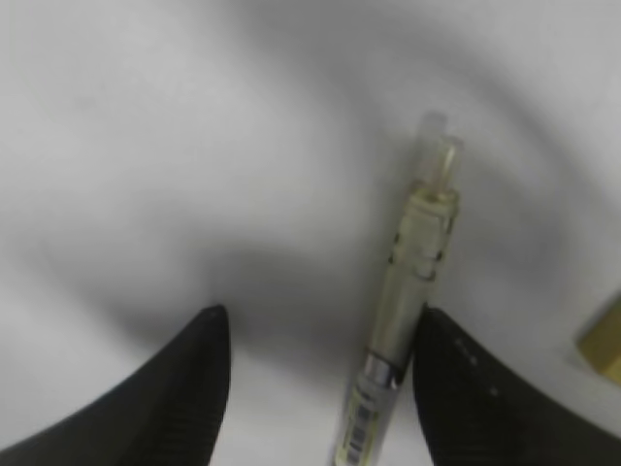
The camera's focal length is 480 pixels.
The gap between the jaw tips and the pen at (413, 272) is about 1.2 in.
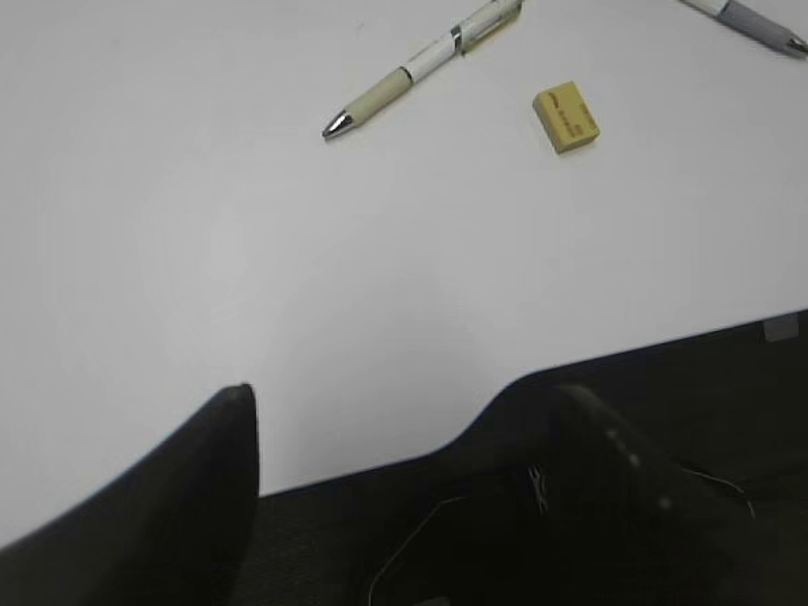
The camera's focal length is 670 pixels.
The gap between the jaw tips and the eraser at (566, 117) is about 10.3 in.
